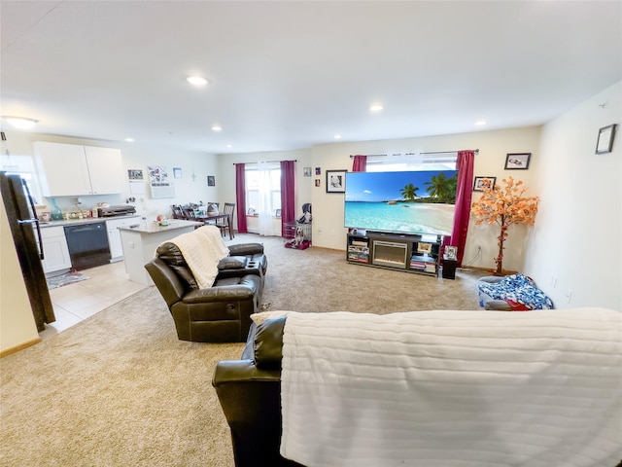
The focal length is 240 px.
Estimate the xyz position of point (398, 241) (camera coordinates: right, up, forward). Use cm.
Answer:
(148, -14, 404)

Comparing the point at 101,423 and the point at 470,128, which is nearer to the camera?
the point at 101,423

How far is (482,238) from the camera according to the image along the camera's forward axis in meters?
4.06

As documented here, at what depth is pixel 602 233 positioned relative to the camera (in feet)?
6.66

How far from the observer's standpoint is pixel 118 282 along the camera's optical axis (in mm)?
3658

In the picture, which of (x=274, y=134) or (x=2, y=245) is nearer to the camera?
(x=2, y=245)

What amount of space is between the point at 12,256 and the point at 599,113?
17.8ft

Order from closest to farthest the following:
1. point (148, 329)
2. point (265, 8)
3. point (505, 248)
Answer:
point (265, 8) < point (148, 329) < point (505, 248)

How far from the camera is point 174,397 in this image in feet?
5.50

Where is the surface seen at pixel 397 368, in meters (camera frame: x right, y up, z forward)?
(0.29, -0.45, 0.81)

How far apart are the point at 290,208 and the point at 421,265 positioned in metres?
3.59

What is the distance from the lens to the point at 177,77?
1913 millimetres

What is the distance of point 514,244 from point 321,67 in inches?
160

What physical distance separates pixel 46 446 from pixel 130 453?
52 centimetres

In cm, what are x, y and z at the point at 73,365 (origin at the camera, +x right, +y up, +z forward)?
(-196, -108, 197)

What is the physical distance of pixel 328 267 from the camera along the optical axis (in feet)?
14.2

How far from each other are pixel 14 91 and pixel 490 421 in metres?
4.06

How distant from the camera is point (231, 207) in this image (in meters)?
6.81

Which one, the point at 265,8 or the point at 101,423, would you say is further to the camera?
the point at 101,423

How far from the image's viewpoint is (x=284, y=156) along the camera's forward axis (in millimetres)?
6359

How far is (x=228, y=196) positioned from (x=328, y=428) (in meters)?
7.32

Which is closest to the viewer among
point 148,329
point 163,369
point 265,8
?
point 265,8

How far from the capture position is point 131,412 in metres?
1.57
